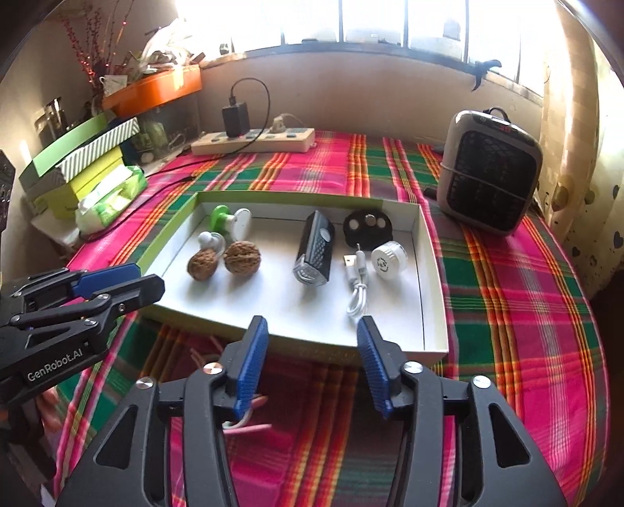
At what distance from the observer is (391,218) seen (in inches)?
8.82

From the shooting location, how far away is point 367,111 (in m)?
0.445

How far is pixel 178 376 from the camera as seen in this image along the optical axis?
14.1 centimetres

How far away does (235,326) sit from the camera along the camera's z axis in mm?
130

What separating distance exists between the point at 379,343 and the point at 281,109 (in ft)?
1.879

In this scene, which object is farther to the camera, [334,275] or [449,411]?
[334,275]

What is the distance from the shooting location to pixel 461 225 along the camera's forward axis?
24.1 cm

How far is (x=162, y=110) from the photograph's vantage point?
1.310ft

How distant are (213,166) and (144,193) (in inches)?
5.35

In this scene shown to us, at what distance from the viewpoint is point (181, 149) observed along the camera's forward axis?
18.99 inches

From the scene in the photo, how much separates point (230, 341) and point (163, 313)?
0.054m

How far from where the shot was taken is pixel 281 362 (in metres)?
0.151

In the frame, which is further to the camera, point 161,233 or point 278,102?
point 278,102

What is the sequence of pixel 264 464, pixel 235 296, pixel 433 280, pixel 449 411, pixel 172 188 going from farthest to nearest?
1. pixel 172 188
2. pixel 235 296
3. pixel 433 280
4. pixel 264 464
5. pixel 449 411

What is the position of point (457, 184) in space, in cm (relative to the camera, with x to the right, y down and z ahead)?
(15.9, -8.3, 21.5)

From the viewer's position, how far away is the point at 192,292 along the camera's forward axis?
0.190m

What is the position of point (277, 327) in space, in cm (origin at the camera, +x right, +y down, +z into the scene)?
(-2.3, 4.7, 16.8)

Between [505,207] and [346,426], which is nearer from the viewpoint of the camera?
[346,426]

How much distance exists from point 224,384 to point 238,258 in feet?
0.401

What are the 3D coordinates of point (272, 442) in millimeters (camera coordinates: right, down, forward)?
(-23, 109, 114)

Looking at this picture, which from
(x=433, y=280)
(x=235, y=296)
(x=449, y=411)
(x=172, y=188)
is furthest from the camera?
(x=172, y=188)

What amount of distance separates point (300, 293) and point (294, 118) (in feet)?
1.370

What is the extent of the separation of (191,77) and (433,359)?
680mm
